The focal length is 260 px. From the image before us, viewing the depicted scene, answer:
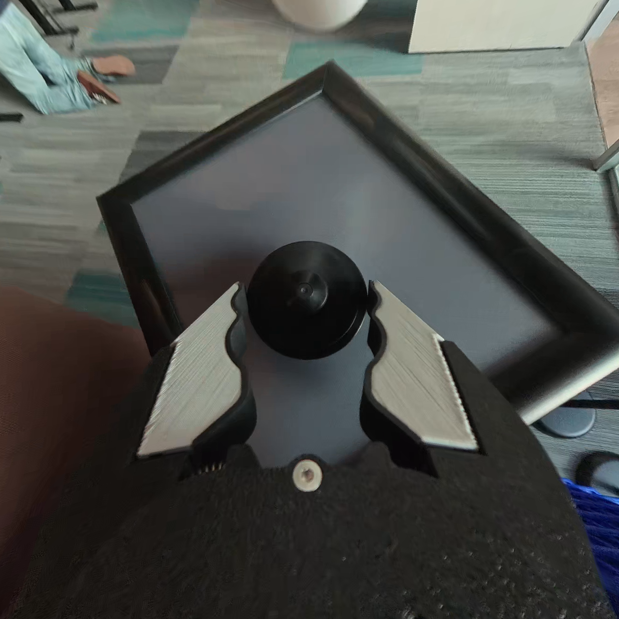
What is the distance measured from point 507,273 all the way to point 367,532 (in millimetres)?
172

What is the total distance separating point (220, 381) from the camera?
77mm

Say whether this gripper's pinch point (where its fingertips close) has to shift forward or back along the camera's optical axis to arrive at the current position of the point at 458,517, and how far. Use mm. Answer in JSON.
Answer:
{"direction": "back", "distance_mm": 107}

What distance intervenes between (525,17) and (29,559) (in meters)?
2.583

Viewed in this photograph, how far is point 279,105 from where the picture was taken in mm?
234

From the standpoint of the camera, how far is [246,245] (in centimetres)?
19.8

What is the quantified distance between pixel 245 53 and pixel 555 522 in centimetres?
275.5

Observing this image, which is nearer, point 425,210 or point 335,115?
point 425,210

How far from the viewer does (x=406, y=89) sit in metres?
1.609

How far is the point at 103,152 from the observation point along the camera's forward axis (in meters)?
1.780

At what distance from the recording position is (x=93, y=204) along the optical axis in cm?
163.9

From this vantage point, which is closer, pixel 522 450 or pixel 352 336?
pixel 522 450

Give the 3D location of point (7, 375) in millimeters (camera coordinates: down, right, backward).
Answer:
(40, -183, -157)

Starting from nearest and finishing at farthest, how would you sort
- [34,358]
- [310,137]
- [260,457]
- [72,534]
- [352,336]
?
1. [72,534]
2. [352,336]
3. [260,457]
4. [34,358]
5. [310,137]

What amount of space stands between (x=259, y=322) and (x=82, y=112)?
2891 millimetres

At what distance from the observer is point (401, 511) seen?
0.047 m

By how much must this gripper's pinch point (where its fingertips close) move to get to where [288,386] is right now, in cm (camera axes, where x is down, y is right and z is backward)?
(6.2, -1.3, -0.9)

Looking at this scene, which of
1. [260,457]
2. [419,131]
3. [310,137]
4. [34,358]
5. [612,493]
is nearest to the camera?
[260,457]

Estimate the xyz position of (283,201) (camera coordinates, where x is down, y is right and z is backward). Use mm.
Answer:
(-86, -20, -206)

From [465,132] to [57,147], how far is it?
2.715 meters

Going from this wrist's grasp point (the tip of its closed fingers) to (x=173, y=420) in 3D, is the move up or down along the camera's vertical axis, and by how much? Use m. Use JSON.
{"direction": "down", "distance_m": 0.042}

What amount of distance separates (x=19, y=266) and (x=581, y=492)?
8.935ft

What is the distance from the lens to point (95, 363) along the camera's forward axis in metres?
0.220

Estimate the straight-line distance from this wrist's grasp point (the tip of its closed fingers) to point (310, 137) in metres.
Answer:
0.150

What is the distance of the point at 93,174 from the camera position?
5.658ft

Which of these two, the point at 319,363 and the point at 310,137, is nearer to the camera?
the point at 319,363

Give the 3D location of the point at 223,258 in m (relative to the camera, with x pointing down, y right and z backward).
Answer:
(-0.039, -0.065, -0.197)
